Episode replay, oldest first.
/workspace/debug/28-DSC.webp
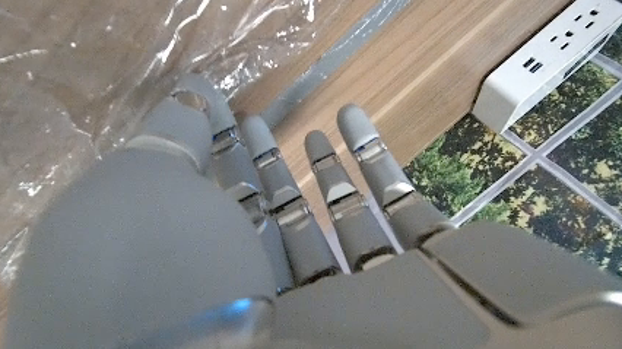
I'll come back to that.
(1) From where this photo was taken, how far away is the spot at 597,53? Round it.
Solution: The camera is 43 centimeters from the spot at 597,53.
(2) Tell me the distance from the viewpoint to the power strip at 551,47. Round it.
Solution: About 37 centimeters from the camera.
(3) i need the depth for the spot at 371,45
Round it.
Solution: Looks like 21 centimeters.
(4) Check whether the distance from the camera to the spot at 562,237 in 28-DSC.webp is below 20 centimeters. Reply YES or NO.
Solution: NO
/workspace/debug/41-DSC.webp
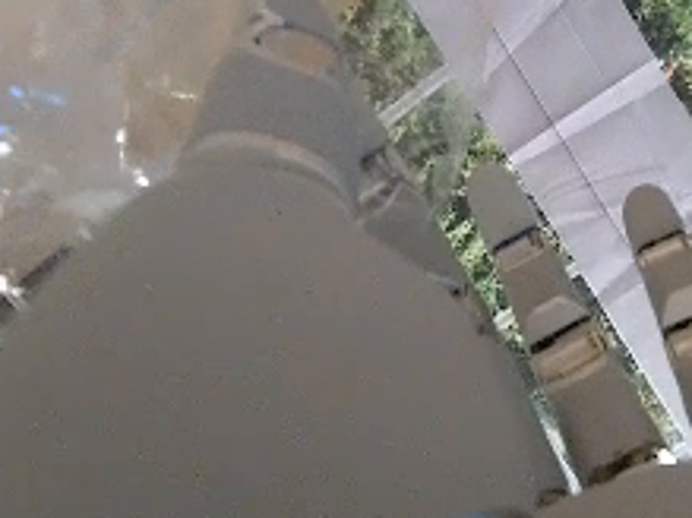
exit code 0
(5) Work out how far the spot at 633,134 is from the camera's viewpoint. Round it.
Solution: 58 centimeters, roughly.
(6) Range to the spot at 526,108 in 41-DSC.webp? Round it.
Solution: Estimated at 60 centimeters.
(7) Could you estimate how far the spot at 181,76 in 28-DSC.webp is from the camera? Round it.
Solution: It's about 14 centimeters away.
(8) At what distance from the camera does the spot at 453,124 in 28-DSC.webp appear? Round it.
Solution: It's about 44 centimeters away.
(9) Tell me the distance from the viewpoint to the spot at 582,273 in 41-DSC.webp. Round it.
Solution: Around 61 centimeters.
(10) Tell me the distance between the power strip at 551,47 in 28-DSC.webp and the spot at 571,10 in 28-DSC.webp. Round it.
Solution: Best guess: 4 centimeters.
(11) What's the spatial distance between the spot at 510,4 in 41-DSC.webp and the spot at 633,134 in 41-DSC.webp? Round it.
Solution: roughly 15 centimeters
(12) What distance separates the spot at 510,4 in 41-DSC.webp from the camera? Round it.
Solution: It's about 59 centimeters away.
